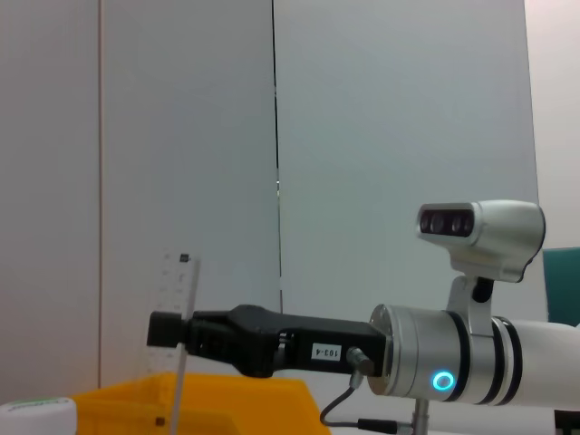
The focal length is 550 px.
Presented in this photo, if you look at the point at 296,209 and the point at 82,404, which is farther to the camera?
the point at 296,209

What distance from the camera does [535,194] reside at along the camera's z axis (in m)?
0.780

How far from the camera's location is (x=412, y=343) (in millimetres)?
374

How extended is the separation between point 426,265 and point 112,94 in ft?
1.651

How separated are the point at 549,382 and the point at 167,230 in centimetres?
44.5

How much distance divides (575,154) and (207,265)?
6.787 feet

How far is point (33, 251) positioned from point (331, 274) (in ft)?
1.634

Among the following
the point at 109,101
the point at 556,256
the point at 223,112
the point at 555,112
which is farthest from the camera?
the point at 555,112

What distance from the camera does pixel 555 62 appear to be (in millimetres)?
2351

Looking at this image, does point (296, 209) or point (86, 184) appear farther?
point (296, 209)

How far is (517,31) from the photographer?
0.802 m

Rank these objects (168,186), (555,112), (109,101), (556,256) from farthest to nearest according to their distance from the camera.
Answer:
(555,112), (556,256), (168,186), (109,101)

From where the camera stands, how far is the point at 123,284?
599mm

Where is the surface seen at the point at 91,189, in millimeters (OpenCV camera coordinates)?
(-195, -30, 564)

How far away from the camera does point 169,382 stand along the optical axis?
0.624 meters

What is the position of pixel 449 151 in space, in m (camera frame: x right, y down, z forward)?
(0.247, -0.102, 0.827)

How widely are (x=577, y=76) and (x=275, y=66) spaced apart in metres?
1.879

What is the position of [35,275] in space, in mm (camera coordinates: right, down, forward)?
(-223, 50, 500)

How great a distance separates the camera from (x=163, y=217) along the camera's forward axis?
66.3cm

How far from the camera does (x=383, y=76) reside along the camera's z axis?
34.43 inches

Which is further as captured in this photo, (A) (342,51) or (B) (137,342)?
(A) (342,51)

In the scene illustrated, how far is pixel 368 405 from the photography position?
854 mm

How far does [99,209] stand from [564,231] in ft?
7.224
